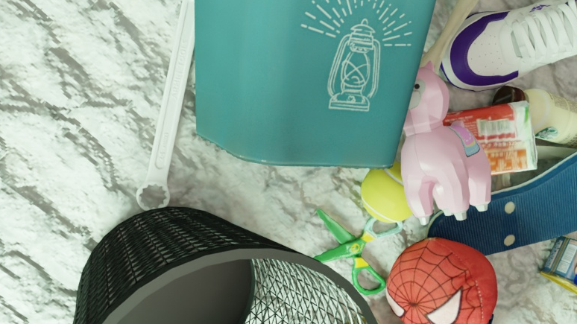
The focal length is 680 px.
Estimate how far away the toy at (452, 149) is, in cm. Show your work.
Endpoints: (430, 62), (447, 215)
Physical span ≈ 15.5 cm
Apparent span = √((447 - 430)² + (215 - 62)²) = 154 px
Depth = focal length · physical span / apparent span = 680 · 15.5 / 154 = 68.4 cm
